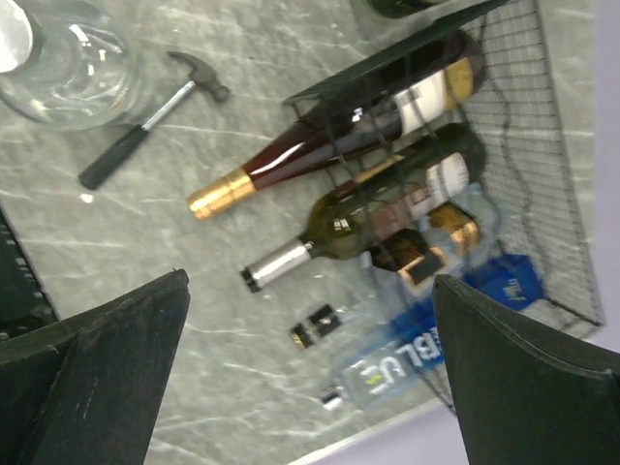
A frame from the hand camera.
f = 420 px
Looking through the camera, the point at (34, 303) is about 43.4cm away.
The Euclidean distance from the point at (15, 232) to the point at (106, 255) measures 8.2cm.
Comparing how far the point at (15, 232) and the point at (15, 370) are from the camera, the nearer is the point at (15, 370).
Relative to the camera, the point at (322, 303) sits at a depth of 52.6cm.
